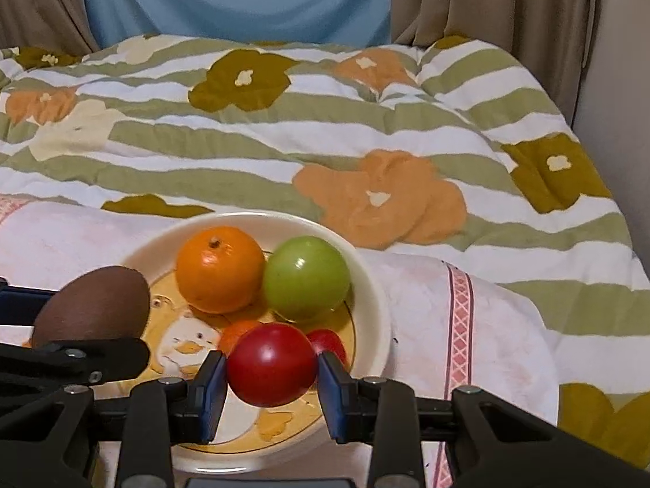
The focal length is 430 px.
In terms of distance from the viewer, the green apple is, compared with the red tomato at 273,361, farther.
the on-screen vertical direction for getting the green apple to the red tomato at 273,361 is down
